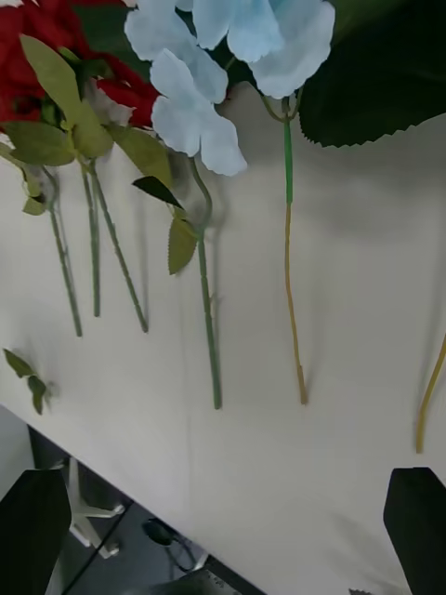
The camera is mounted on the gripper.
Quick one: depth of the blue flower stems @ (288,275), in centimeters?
26.6 centimeters
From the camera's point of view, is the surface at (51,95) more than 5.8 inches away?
yep
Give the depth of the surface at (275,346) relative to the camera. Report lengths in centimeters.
29.5 centimeters
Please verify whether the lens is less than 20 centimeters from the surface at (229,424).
nope
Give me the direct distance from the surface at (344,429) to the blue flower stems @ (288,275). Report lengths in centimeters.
12.3 centimeters
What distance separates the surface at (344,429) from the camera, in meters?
0.274 meters
